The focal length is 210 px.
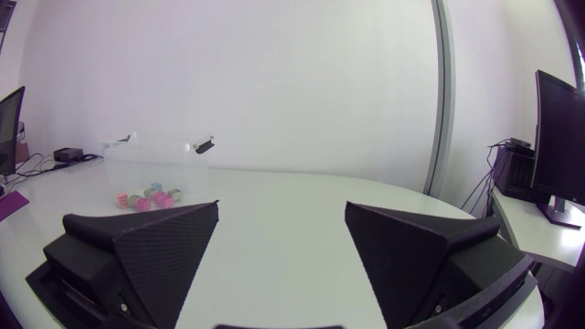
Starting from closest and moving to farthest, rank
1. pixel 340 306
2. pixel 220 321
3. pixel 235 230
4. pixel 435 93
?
pixel 220 321, pixel 340 306, pixel 235 230, pixel 435 93

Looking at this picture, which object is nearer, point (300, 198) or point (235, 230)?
point (235, 230)

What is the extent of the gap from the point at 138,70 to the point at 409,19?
1240mm

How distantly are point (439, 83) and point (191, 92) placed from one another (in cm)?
92.0

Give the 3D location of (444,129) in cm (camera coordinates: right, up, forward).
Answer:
(53.3, 8.2, 53.8)

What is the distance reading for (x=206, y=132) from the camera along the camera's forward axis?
785 mm

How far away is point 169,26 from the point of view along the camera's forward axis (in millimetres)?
669

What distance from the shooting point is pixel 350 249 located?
35.4cm

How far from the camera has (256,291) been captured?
0.25m

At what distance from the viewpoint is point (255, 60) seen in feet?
2.37

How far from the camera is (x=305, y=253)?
0.34m

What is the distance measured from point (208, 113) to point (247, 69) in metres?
0.23

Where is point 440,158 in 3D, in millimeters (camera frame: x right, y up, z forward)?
(531, -16, 564)

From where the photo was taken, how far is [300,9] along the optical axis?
670mm

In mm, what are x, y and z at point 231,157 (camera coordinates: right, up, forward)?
(-209, -15, 812)

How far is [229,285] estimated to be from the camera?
256 millimetres

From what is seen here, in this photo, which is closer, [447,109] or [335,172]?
[447,109]

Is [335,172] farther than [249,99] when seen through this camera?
Yes

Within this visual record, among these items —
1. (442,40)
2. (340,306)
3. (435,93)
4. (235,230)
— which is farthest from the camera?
(435,93)

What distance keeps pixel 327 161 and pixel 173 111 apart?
667mm

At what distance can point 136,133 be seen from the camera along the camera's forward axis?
0.51m

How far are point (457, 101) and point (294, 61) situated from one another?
87.0 cm

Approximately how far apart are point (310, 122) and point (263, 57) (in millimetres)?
306
